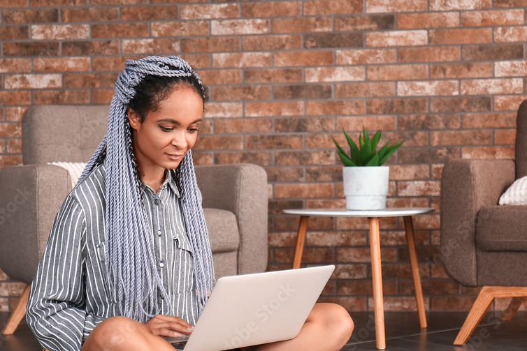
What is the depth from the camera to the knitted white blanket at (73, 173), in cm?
258.0
